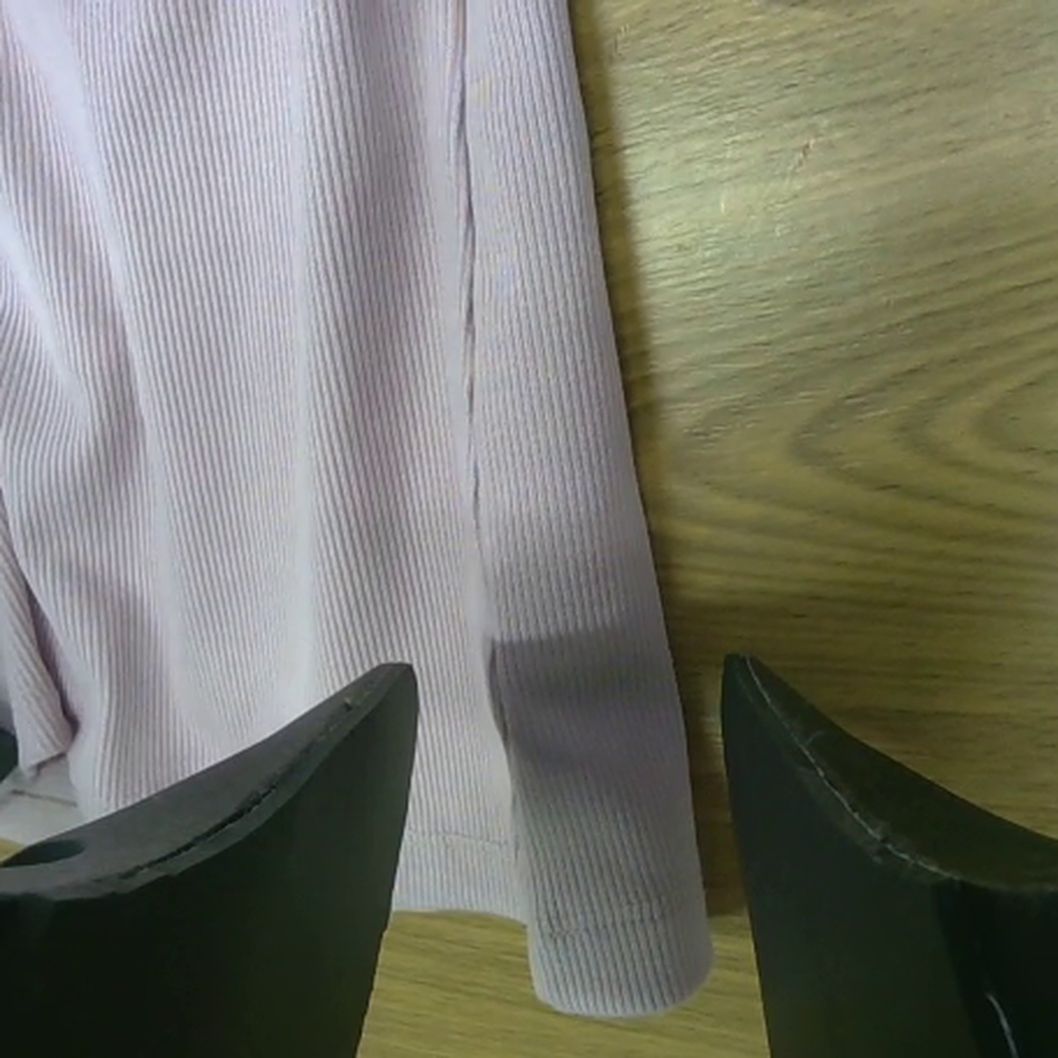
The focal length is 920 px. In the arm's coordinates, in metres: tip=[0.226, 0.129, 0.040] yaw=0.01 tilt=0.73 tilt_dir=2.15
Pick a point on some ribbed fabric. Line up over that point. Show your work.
Ribbed fabric: pixel (240, 407)
Where the gripper would land: (572, 677)
Offset right in the image ≈ -0.080 m
Offset up in the image ≈ 0.040 m
Image right, in the arm's axes = (cos(yaw), sin(yaw)) = (cos(0.01), sin(0.01)) = (1.000, 0.010)
Image up, in the arm's axes = (-sin(yaw), cos(yaw)) = (-0.010, 1.000)
Move = offset right × image right + offset up × image up = -0.080 × (1.000, 0.010) + 0.040 × (-0.010, 1.000) = (-0.080, 0.039) m
Target = tip + move = (0.226, 0.129) + (-0.080, 0.039) = (0.146, 0.168) m
Distance to move = √((-0.080)² + 0.039²) = 0.089 m
Lined up already (within 0.02 m)? 0.089 ≥ 0.02, so no
